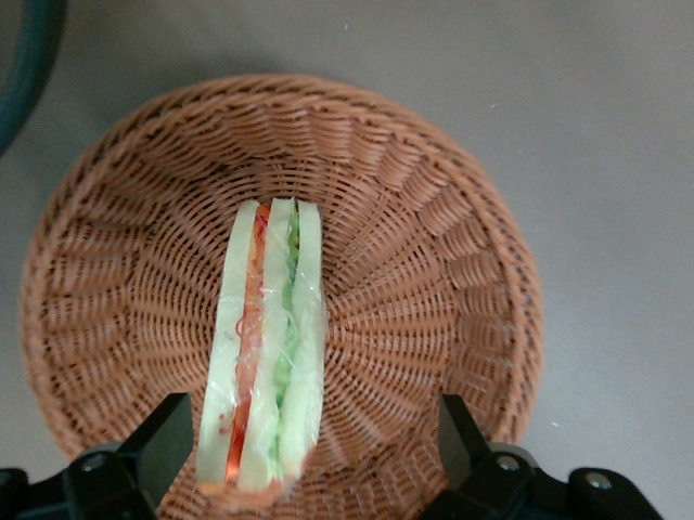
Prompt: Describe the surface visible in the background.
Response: It is a plain, smooth grey surface.

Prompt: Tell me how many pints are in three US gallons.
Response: 24 US pints

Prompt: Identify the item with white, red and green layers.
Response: It is a sandwich in clear wrapping.

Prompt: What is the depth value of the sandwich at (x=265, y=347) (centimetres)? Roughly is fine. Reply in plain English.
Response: The distance between the lens and the sandwich at (x=265, y=347) is 20 centimeters.

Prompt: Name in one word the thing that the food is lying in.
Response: Basket

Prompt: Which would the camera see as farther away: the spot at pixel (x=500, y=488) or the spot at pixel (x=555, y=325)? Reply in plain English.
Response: Of the spot at pixel (x=500, y=488) and the spot at pixel (x=555, y=325), the more distant from the viewpoint is the spot at pixel (x=555, y=325).

